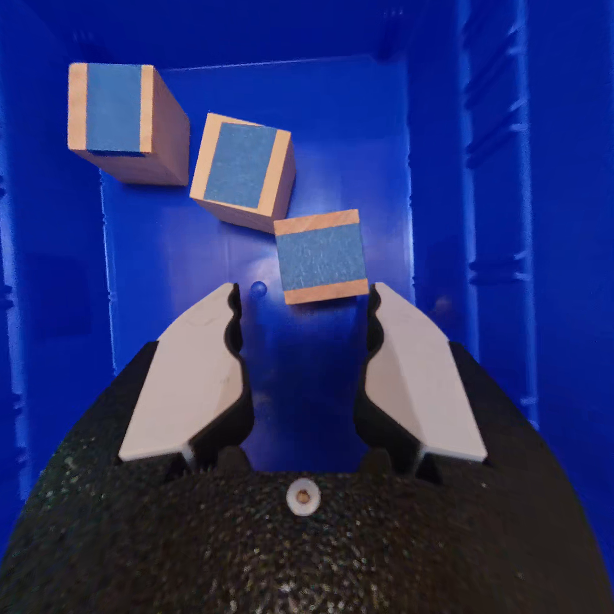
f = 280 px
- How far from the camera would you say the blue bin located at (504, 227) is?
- 9.5 centimeters
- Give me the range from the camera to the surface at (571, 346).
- 7.6 centimeters
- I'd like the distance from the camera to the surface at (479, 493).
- 5.3 centimeters
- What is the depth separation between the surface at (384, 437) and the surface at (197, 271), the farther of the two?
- 9.8 centimeters
